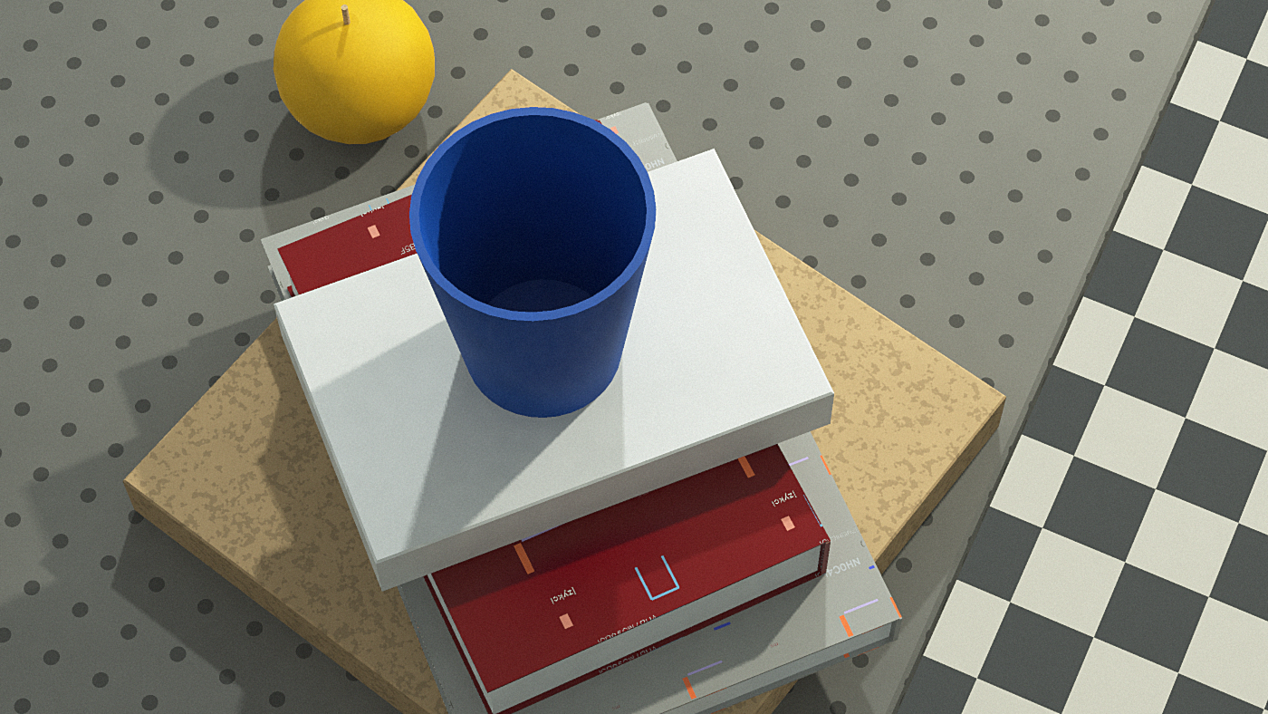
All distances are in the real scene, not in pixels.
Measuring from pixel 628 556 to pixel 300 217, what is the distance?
23.4 centimetres

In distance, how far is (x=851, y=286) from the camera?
106.0cm

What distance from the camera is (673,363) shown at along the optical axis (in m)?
0.929

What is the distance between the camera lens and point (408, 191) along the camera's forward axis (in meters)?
1.024

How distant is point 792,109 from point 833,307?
0.357 feet

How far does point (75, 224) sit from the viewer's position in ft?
3.527

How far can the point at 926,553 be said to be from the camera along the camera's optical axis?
3.310ft

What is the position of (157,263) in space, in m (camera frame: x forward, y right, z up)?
(1.067, -0.186, 0.037)

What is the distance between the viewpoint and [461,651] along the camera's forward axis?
940mm

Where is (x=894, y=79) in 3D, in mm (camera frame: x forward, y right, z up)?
(1103, 105, 112)

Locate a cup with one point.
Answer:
(535, 249)

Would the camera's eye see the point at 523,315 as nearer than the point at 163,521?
Yes

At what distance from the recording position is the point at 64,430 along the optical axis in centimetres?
103.4

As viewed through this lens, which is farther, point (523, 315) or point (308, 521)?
point (308, 521)

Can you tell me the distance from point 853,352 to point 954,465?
57 millimetres

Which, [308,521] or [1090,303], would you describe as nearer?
[308,521]

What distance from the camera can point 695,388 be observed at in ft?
3.034

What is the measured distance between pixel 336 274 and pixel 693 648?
0.184 metres
